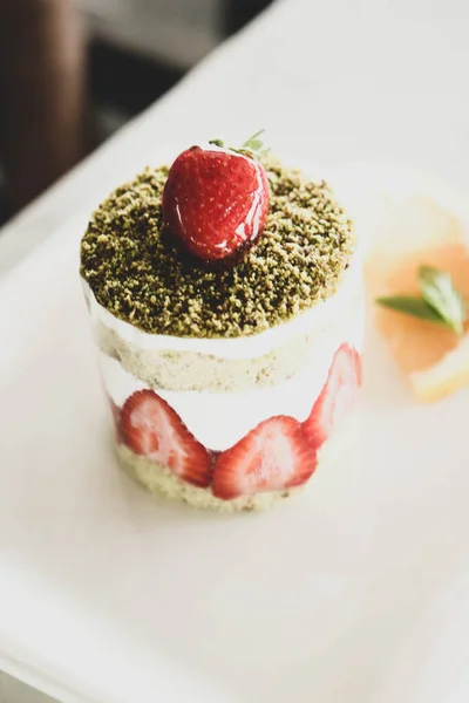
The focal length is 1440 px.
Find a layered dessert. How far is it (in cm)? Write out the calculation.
Location: (225, 325)
Opposite edges: (215, 145), (236, 507)
Span in the image = sqrt((236 - 215)^2 + (507 - 145)^2) = 363 px
True span ≈ 8.9 cm
Distance from the camera = focal length * true span / span in the image = 1440 * 8.9 / 363 = 35.3 cm
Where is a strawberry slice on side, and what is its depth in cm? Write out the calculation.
Location: (334, 396)
Opposite edges: (312, 446), (355, 349)
Span in the image = sqrt((355 - 312)^2 + (446 - 349)^2) = 106 px
True span ≈ 2.8 cm
Distance from the camera = focal length * true span / span in the image = 1440 * 2.8 / 106 = 38.0 cm
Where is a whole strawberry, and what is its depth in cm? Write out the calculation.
Location: (216, 199)
Opposite edges: (196, 256), (259, 132)
Span in the image = sqrt((259 - 196)^2 + (256 - 132)^2) = 139 px
True span ≈ 3.3 cm
Distance from the camera = focal length * true span / span in the image = 1440 * 3.3 / 139 = 34.2 cm
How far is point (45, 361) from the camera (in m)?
0.41
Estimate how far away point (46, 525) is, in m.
0.38
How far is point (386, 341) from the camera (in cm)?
42.3
